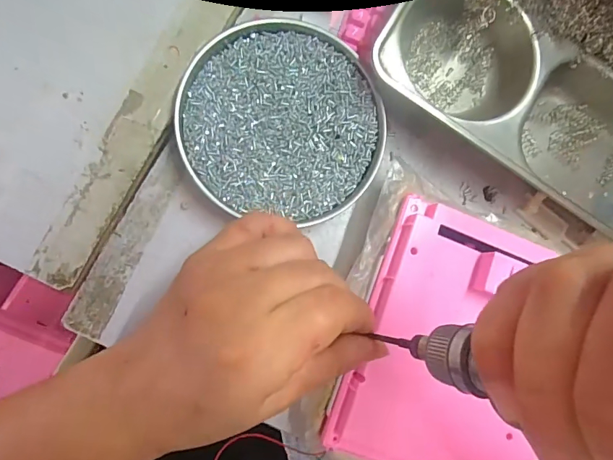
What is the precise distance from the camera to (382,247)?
27.7 centimetres

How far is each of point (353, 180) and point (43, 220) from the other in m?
0.200

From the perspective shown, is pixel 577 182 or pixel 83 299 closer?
pixel 83 299

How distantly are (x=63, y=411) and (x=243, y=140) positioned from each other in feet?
0.590

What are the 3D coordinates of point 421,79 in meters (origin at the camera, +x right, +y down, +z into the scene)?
(0.084, -0.111, 0.318)

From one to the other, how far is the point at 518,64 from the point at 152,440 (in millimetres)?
327

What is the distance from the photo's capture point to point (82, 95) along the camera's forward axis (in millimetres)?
273

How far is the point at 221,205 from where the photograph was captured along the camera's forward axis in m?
0.274

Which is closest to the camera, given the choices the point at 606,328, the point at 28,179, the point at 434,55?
the point at 606,328

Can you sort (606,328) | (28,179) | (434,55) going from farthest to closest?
(434,55), (28,179), (606,328)

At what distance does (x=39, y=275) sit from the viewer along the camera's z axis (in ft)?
0.860

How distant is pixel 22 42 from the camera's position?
273 millimetres

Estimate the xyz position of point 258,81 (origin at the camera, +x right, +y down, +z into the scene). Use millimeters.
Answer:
(-32, -100, 289)

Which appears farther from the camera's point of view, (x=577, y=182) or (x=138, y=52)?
(x=577, y=182)

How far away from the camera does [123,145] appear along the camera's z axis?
274 millimetres

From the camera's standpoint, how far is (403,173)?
286 mm

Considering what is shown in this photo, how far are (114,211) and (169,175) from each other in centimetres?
4.3

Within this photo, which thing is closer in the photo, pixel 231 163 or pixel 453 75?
pixel 231 163

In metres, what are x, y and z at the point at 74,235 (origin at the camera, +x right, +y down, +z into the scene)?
(-0.144, 0.003, 0.266)

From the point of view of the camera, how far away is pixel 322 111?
29.7cm

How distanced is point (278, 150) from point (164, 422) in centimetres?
17.9

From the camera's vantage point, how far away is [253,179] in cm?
28.4

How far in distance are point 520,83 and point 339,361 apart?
242 millimetres
